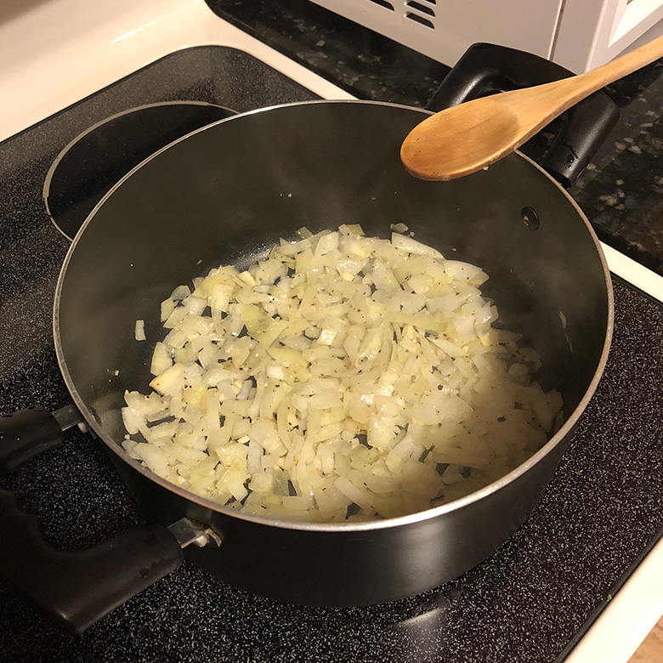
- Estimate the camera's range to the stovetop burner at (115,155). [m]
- about 0.590 meters
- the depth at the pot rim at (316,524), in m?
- about 0.370 meters
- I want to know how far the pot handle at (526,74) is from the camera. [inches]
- about 19.5 inches
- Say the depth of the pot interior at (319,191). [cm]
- about 56.7 centimeters
